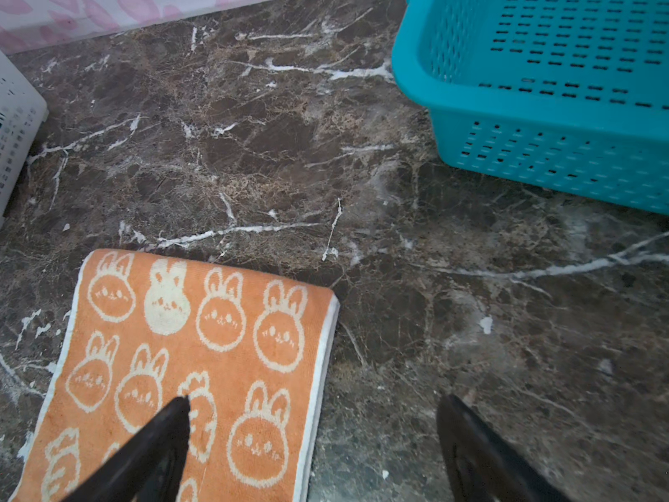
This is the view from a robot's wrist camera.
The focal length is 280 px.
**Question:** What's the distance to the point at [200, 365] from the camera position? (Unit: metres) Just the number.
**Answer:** 0.233

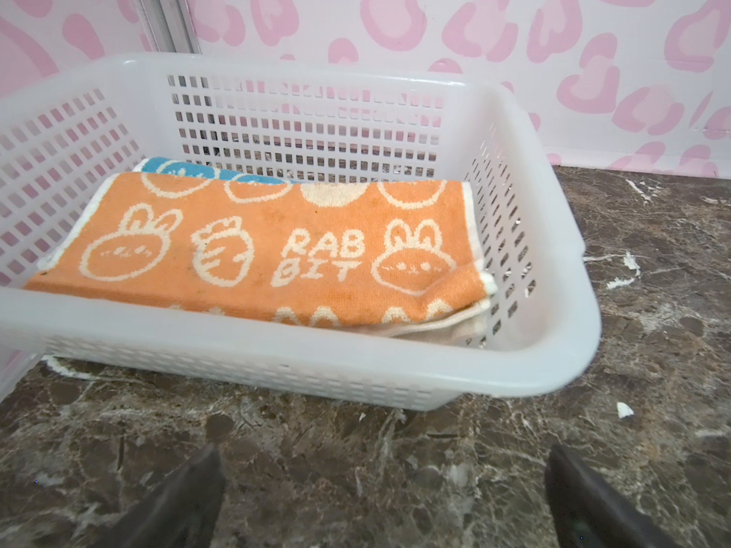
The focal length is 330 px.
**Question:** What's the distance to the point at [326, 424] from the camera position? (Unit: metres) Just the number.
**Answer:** 0.194

